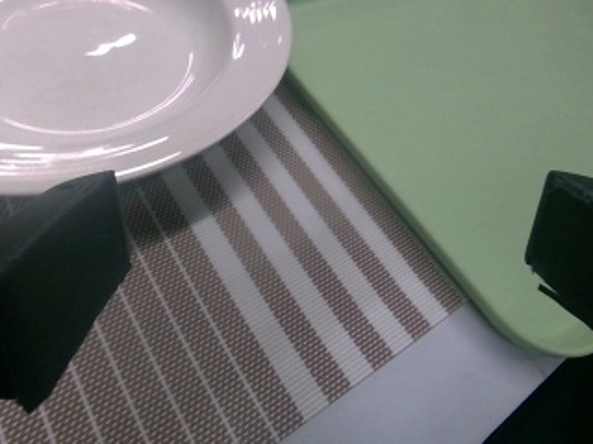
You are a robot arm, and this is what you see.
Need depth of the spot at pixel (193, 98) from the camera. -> 20.6 centimetres
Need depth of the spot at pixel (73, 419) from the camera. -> 14.0 centimetres
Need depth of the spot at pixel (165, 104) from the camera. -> 21.0 centimetres
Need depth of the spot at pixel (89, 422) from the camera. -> 14.0 centimetres
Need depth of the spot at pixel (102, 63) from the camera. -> 21.7 centimetres
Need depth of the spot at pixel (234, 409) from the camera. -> 14.9 centimetres
